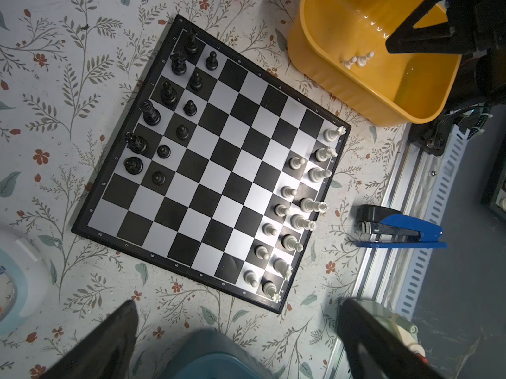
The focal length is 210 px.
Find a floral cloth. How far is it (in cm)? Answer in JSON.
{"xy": [40, 73], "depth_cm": 25.2}
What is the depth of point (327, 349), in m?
0.333
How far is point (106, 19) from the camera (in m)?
0.268
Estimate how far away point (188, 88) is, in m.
0.274
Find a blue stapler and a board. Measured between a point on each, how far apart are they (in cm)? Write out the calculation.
Blue stapler: pixel (414, 232), depth ≈ 34.0 cm
Board: pixel (190, 223), depth ≈ 27.3 cm
Offset in the image plane ≈ 34.2 cm
Depth offset = 34.0 - 27.3 = 6.7 cm
Distance = sqrt(offset in the image plane^2 + depth offset^2) = sqrt(34.2^2 + 6.7^2) = 34.9 cm
